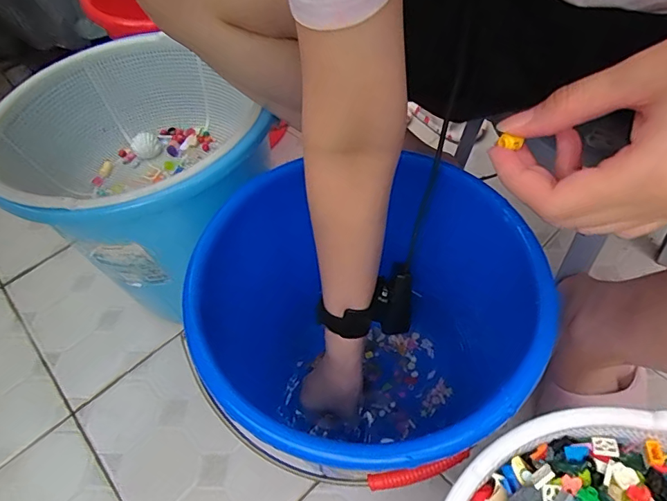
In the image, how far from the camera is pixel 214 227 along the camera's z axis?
41.3 centimetres

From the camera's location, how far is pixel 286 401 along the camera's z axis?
20.50 inches

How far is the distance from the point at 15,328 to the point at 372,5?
75.5 cm

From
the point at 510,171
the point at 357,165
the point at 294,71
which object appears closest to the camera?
the point at 510,171

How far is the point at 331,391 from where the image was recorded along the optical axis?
18.94 inches

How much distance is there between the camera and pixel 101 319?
0.716 meters

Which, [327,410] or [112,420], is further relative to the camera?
[112,420]

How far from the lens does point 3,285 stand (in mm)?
771

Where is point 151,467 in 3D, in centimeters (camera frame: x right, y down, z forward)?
(-23.2, 27.7, 57.0)

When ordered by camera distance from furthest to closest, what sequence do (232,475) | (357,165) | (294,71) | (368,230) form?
(232,475) > (294,71) > (368,230) > (357,165)

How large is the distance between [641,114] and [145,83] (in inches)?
24.21

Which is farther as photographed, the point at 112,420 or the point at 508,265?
the point at 112,420

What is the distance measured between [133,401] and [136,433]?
0.047 meters

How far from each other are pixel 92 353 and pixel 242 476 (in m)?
0.318

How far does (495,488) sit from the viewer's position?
328 millimetres

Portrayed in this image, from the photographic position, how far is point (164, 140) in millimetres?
654

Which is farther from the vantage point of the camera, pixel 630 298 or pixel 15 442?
pixel 15 442

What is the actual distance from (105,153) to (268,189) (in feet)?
1.047

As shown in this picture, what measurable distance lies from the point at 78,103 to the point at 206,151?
0.584 feet

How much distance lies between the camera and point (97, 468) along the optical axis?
57.7 cm

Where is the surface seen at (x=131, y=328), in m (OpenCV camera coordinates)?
(-0.321, 0.124, 0.711)

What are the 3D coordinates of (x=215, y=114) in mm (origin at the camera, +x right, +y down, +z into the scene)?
(-176, -202, 665)

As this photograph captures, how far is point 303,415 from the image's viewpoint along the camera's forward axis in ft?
1.684
